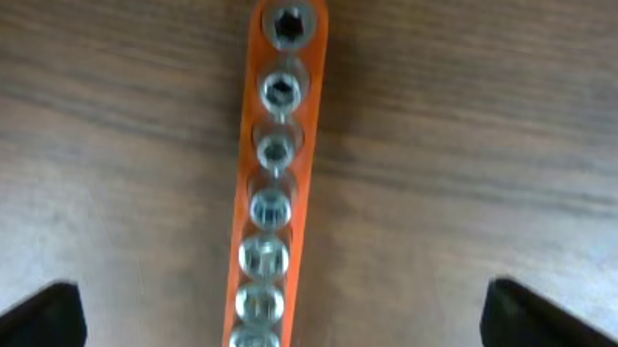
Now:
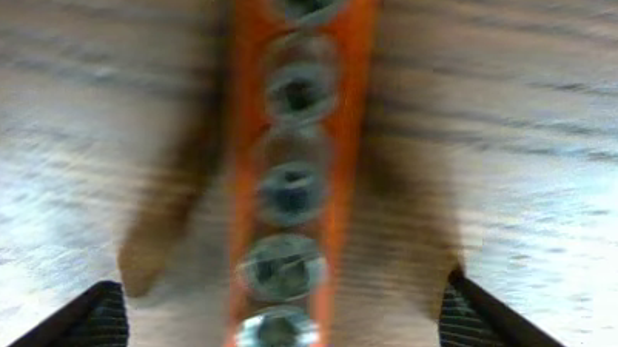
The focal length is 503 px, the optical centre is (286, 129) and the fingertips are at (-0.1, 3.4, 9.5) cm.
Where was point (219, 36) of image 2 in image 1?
[229, 112]
